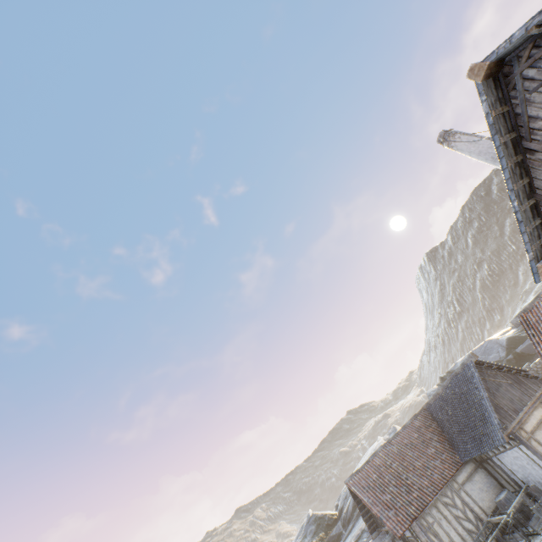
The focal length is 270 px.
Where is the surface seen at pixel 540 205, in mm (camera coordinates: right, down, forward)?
(5863, -1427, 5891)

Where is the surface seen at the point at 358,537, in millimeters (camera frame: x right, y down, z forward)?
(7732, 23495, 23906)

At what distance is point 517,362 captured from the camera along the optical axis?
26.2 meters

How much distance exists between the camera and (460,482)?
1452 cm

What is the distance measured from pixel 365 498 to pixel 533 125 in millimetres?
18900

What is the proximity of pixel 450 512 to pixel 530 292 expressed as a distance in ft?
202

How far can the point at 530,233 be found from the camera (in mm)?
5836

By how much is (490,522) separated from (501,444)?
4.34 meters

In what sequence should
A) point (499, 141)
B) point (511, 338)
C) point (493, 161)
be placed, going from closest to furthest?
point (499, 141) → point (493, 161) → point (511, 338)

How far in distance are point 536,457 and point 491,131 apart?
14.8 meters

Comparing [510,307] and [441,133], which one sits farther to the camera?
[510,307]

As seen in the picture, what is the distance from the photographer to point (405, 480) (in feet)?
50.7

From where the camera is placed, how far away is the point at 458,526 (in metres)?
13.3

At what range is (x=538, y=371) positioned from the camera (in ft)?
76.3

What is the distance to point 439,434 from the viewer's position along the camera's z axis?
56.6ft

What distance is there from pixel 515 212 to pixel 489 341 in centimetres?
3230

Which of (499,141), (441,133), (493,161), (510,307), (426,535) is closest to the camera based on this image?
(499,141)

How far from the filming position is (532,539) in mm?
11758

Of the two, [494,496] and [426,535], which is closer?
[426,535]

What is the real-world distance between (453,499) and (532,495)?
11.0ft

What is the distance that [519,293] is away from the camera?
7206 cm

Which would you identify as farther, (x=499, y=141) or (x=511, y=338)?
(x=511, y=338)

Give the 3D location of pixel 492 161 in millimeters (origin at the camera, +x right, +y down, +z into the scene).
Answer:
(8593, -4256, 10516)
